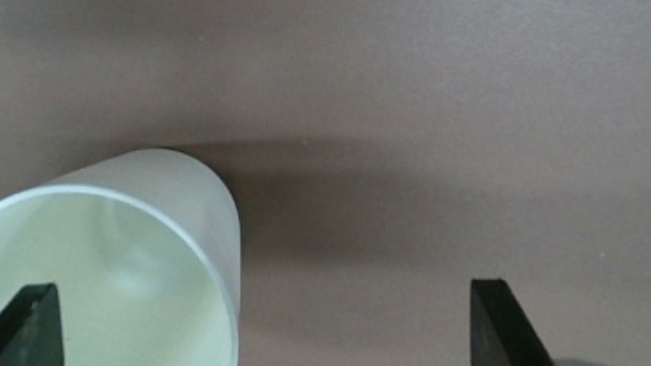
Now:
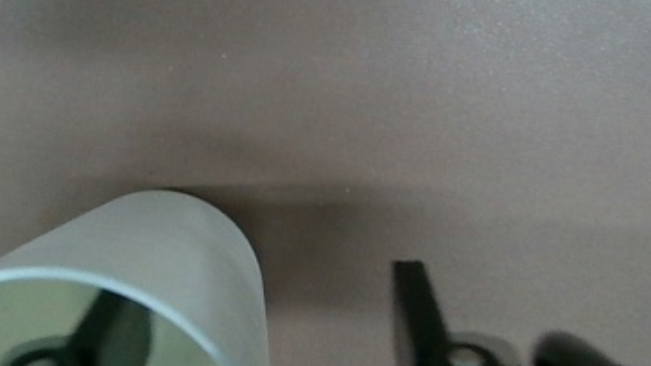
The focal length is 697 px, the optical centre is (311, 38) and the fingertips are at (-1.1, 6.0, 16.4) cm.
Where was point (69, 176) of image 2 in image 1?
[79, 140]
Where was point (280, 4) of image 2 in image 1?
out of view
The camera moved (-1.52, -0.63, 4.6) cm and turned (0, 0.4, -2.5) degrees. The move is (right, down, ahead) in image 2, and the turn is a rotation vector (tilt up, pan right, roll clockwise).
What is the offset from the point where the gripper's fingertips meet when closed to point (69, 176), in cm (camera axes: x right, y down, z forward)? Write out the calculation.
Match in image 1: (79, 140)
Lens distortion: small
Without the rotation = (79, 140) rotated by (0, -0.4, 2.5) degrees = (69, 130)
Disparity in y = 130 - 176 = -46 px
Pixels from centre = 130 - 38 = 92 px
Depth = (focal length · move down - pixels from centre · move ahead) / disparity = (697 · (-0.63) - 92 · 4.6) / (-46) = (-439.11 - 423.2) / (-46) = -862.31 / (-46) = 18.7 cm
Right of the camera = (x - centre x) · depth / focal length = (69 - 311) · 18.7 / 697 = -6.5 cm
Down from the camera = (y - centre y) · depth / focal length = (176 - 38) · 18.7 / 697 = 3.7 cm
From the fingertips = (right, down, depth) - fingertips = (-6.5, 3.7, 18.7) - (-1.1, 6.0, 16.4) = (-5.4, -2.3, 2.3) cm
Is that point where the fingertips would close? no
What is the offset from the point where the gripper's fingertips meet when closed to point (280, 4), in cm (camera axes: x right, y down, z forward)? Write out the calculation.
Match in image 1: out of view, so can't triangulate
Depth ≈ 18.8 cm
Right of the camera = (x - centre x) · depth / focal length = (280 - 311) · 18.8 / 697 = -0.8 cm
Down from the camera = (y - centre y) · depth / focal length = (4 - 38) · 18.8 / 697 = -0.9 cm
From the fingertips = (right, down, depth) - fingertips = (-0.8, -0.9, 18.8) - (-1.1, 6.0, 16.4) = (0.3, -6.9, 2.4) cm
Is that point where the fingertips would close? no
